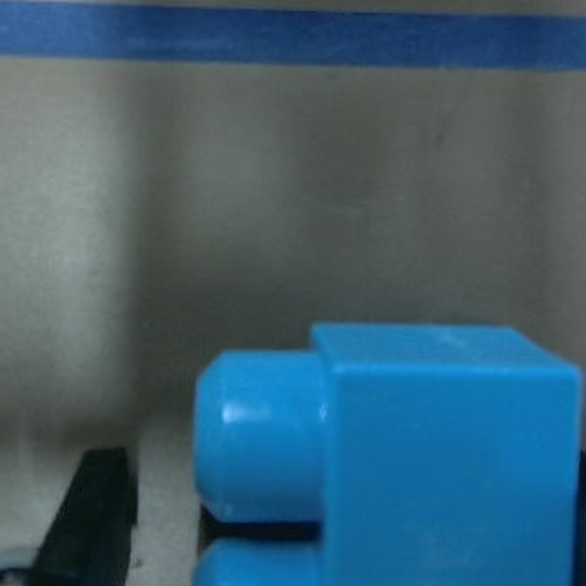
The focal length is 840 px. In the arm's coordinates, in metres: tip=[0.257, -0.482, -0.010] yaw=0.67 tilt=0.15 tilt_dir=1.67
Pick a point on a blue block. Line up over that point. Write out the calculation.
Blue block: at (423, 443)
Spot straight below the gripper: (342, 477)
Gap right in the image ≈ 0.006 m
Gap up in the image ≈ 0.018 m
Image right, in the arm's axes = (cos(yaw), sin(yaw)) = (cos(0.67), sin(0.67)) = (0.784, 0.621)
Image up, in the arm's axes = (-sin(yaw), cos(yaw)) = (-0.621, 0.784)
Move = gap right × image right + gap up × image up = 0.006 × (0.784, 0.621) + 0.018 × (-0.621, 0.784) = (-0.006, 0.018) m
New position = tip + move = (0.257, -0.482) + (-0.006, 0.018) = (0.251, -0.464) m
Length of the move = √((-0.006)² + 0.018²) = 0.019 m
Lined up before the move (within 0.02 m)? 0.019 < 0.02, so yes
